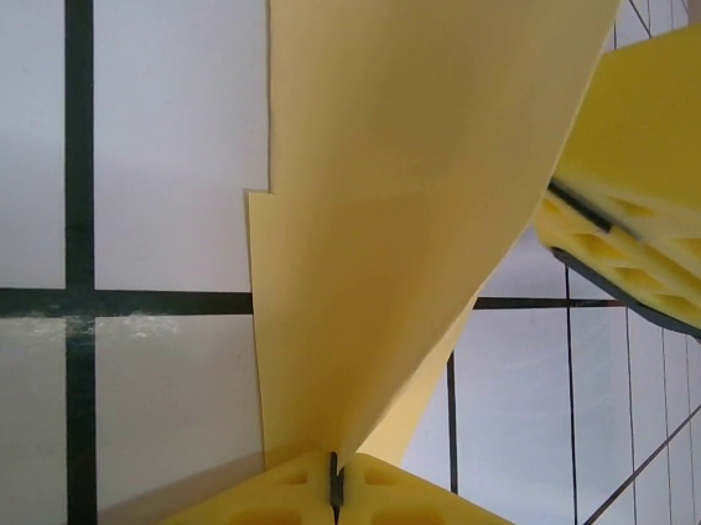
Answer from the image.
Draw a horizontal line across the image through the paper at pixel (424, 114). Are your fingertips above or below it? below
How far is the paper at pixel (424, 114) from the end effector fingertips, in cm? 7.1
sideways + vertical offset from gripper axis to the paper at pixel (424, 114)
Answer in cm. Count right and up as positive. [1.6, 6.3]
